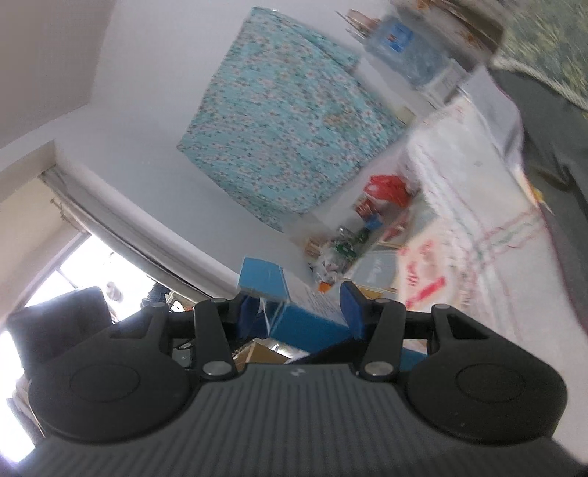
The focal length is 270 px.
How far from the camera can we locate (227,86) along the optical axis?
5.238 ft

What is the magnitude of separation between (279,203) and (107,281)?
6.498 feet

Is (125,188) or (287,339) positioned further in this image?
(125,188)

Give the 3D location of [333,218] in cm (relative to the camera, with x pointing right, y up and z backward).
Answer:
(25.0, 5.6, -197.1)

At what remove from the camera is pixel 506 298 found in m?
0.128

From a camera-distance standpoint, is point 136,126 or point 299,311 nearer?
point 299,311

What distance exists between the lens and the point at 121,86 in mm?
1674

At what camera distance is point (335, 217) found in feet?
6.434

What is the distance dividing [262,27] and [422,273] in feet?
5.531

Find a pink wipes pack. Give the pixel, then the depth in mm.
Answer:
[423,279], 225 mm

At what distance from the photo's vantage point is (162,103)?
5.652 ft

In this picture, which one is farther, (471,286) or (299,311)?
(471,286)

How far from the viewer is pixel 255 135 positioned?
5.732ft

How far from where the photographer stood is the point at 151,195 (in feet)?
5.526

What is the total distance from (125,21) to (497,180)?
2426mm

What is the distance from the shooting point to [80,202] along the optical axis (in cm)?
155.7

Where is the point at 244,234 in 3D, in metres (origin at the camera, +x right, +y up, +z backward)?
(-0.391, -0.057, -1.943)

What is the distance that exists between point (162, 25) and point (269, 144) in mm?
1225
